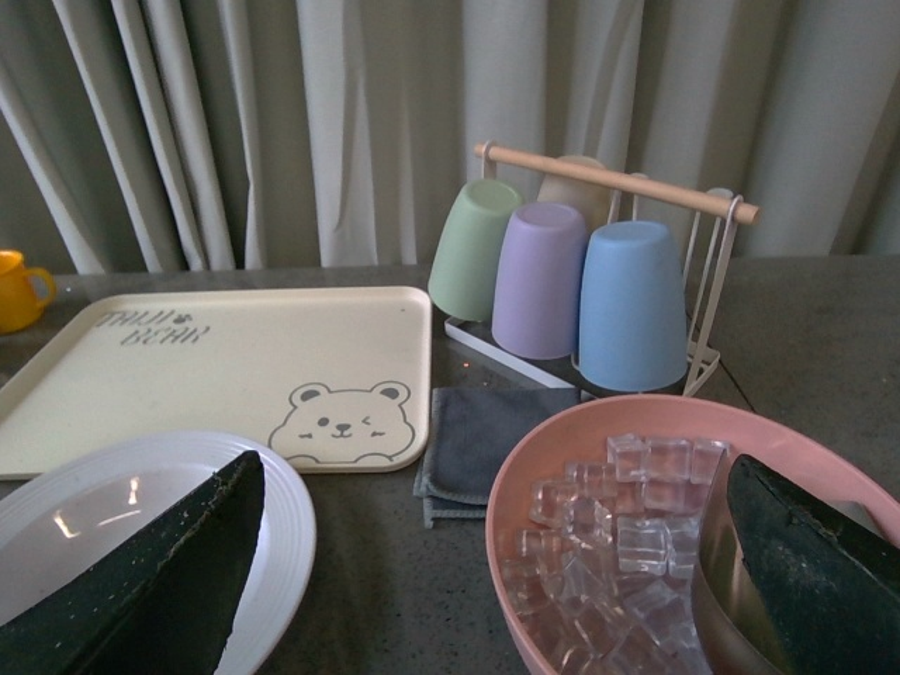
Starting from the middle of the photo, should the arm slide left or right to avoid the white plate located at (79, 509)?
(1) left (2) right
(2)
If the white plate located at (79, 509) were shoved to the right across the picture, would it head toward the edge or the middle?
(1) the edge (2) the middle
(2)
